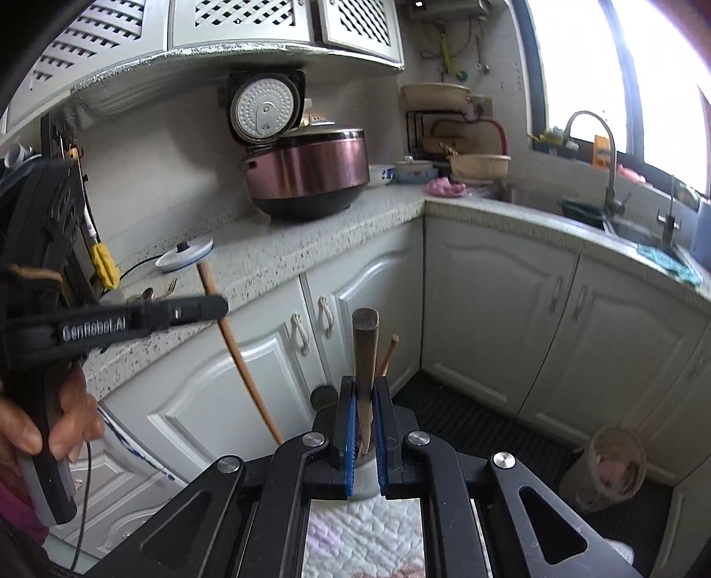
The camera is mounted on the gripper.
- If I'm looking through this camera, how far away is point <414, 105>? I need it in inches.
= 32.9
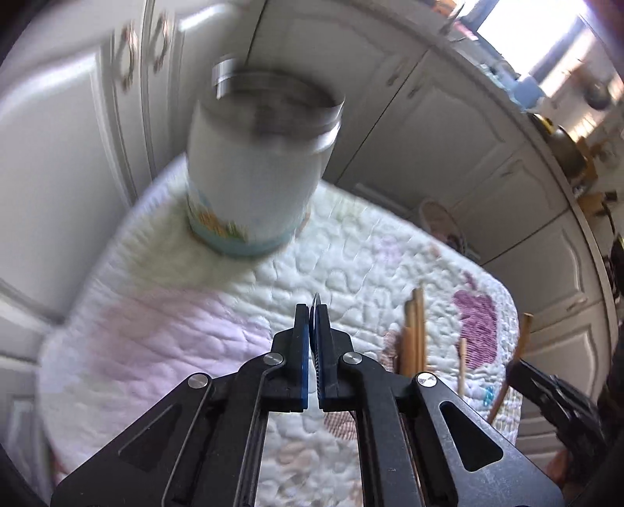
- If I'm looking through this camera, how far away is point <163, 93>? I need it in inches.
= 12.0
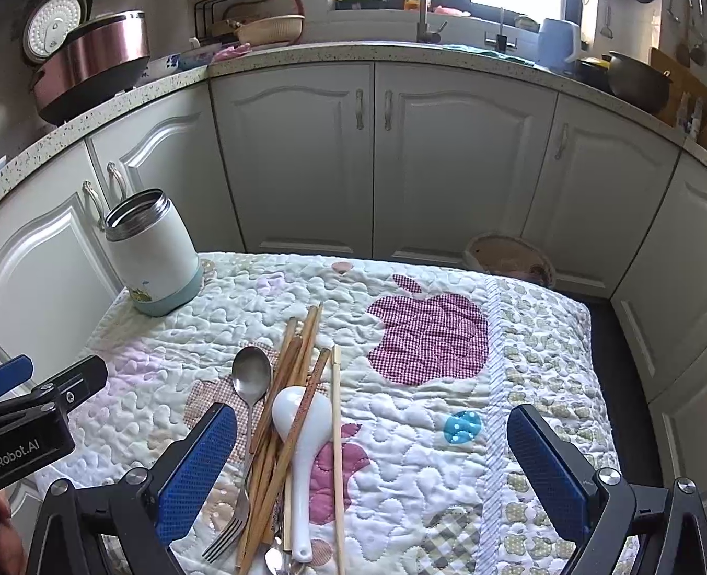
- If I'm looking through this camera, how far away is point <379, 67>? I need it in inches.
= 25.2
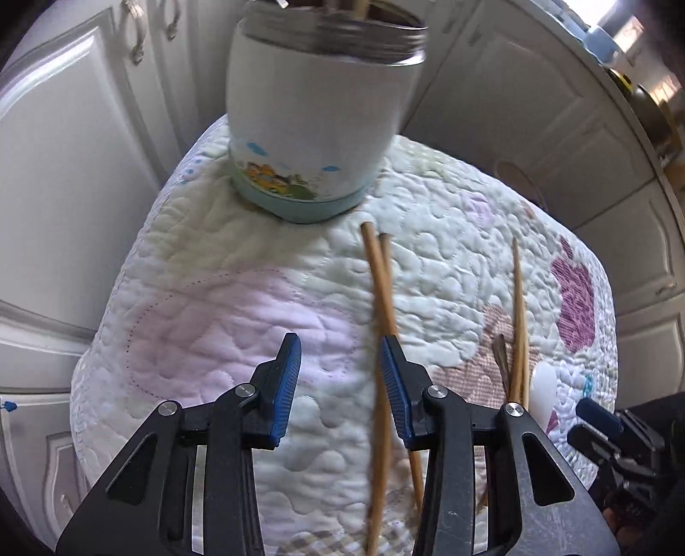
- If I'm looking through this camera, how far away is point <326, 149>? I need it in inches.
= 4.3
